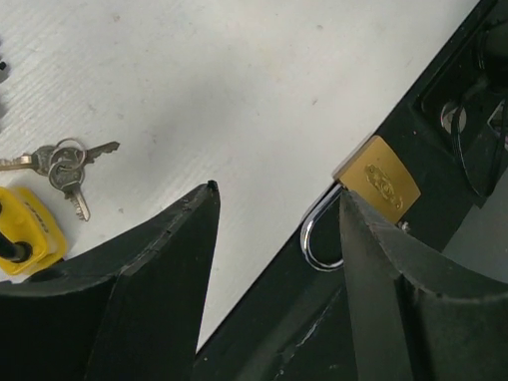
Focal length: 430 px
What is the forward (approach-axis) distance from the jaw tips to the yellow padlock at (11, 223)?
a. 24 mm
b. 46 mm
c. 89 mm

a.

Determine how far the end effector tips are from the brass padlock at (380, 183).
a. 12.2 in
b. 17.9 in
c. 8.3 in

c.

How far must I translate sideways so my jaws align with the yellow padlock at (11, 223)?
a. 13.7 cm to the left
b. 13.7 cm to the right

a.

